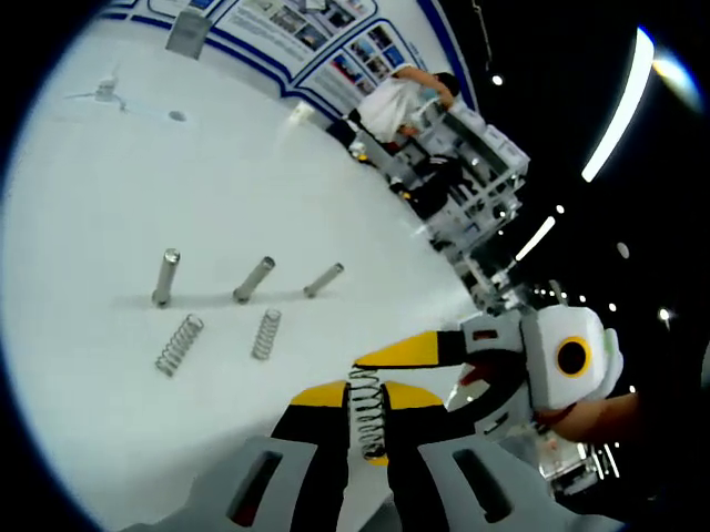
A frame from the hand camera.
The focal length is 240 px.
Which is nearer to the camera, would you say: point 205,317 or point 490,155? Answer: Point 205,317.
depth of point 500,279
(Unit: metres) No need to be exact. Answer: 5.5m.
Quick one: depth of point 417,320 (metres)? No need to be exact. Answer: 0.5m.
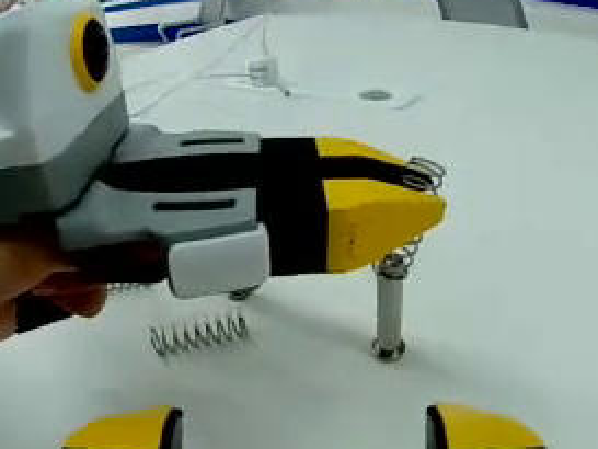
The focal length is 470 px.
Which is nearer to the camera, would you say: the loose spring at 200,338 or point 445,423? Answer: Point 445,423.
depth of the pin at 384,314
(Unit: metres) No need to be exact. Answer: 0.2m.
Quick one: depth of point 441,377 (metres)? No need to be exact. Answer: 0.2m.
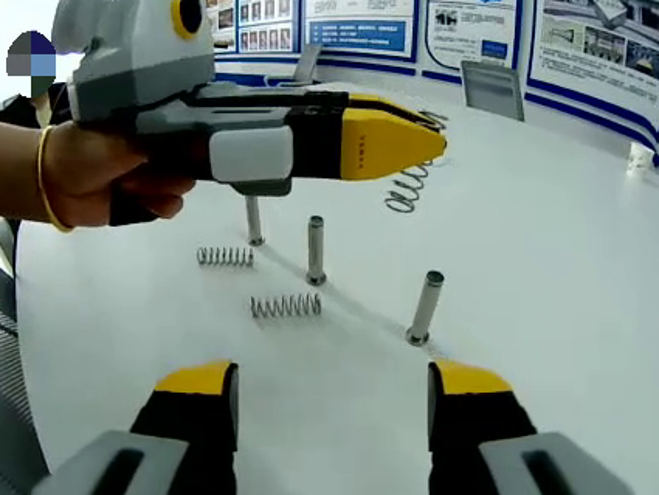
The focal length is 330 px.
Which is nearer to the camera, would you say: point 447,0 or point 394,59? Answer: Point 447,0.
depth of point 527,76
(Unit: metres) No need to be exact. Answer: 1.6m.
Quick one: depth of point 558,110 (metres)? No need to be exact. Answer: 1.5m.
